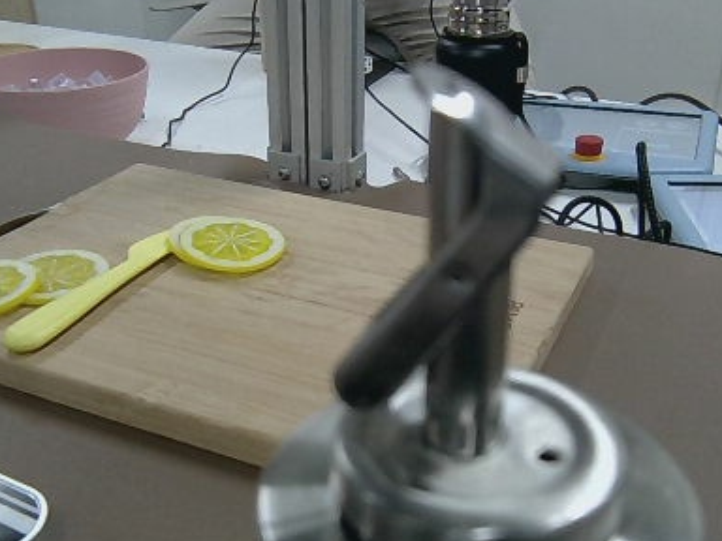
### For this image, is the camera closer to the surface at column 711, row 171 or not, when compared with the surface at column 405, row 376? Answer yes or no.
no

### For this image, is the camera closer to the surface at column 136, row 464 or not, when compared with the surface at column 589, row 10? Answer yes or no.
yes

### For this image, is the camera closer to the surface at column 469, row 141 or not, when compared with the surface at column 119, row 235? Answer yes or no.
yes

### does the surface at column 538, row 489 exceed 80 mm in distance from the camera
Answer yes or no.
yes

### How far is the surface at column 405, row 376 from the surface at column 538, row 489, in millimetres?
30 mm

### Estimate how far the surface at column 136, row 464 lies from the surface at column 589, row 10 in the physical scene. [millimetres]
2246 mm

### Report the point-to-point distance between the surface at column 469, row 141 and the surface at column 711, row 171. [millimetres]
822 mm

